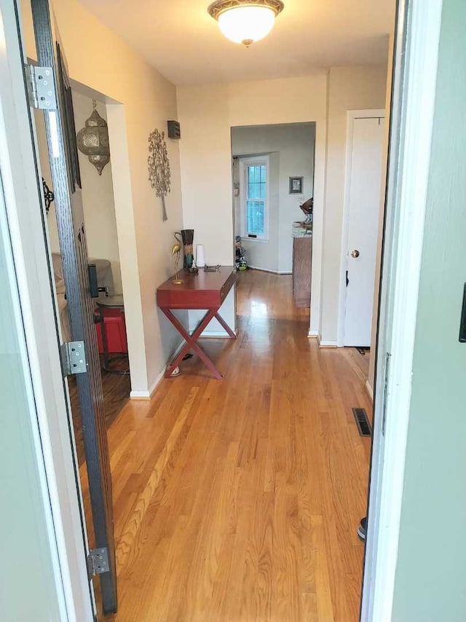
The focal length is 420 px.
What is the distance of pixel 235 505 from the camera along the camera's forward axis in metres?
2.04

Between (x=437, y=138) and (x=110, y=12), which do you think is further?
(x=110, y=12)

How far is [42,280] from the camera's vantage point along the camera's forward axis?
1.05 metres

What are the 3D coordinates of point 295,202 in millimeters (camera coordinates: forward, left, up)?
(7371, -1101, 1891)

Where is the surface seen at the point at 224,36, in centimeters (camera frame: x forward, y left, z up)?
(245, 5, 160)

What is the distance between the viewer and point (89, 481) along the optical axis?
1.33 metres

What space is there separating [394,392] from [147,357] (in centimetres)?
242

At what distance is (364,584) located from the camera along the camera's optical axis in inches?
48.3

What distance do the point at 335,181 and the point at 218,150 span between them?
1153 millimetres

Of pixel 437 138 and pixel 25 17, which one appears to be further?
pixel 25 17

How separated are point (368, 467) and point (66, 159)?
2090 millimetres

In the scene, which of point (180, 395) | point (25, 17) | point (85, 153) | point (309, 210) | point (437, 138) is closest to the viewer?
point (437, 138)

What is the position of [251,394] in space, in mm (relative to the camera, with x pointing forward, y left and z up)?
(3195, -141, -632)

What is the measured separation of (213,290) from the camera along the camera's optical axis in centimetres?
330

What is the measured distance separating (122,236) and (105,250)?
4.97 feet

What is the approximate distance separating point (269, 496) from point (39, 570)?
124cm

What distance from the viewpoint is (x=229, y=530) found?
6.22ft

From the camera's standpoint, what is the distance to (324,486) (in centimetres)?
215

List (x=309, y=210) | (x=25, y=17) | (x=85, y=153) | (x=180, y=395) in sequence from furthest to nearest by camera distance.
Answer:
1. (x=309, y=210)
2. (x=85, y=153)
3. (x=180, y=395)
4. (x=25, y=17)

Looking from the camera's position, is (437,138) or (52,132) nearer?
(437,138)

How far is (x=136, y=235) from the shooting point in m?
2.91

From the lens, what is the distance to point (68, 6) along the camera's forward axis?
2037mm

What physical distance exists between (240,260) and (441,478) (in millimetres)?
7321
